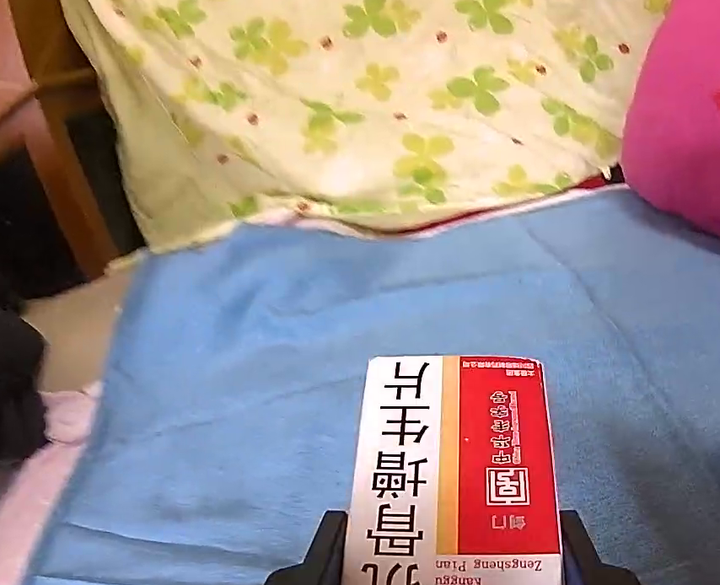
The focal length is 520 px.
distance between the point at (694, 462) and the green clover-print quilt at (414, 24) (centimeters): 83.9
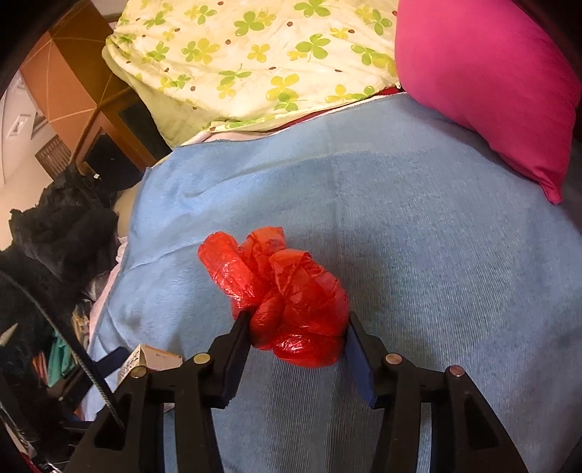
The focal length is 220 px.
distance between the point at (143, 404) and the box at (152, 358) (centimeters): 13.0
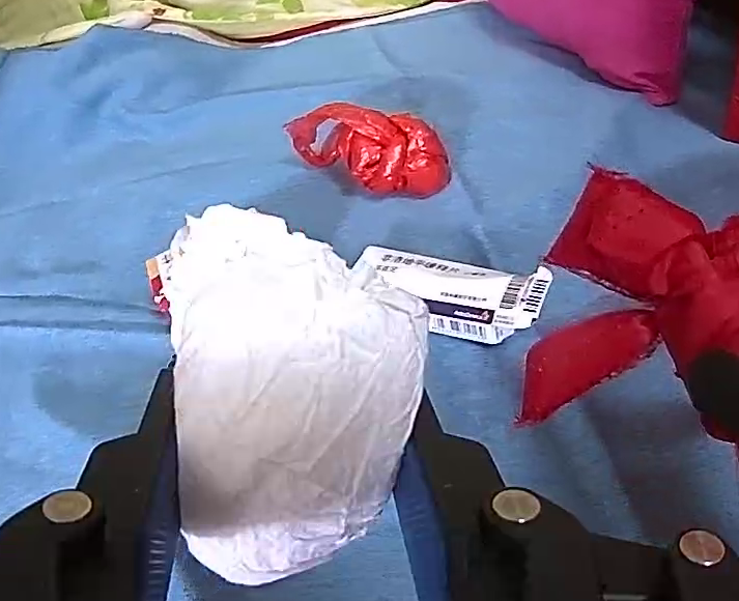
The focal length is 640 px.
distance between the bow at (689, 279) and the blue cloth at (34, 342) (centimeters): 41.1
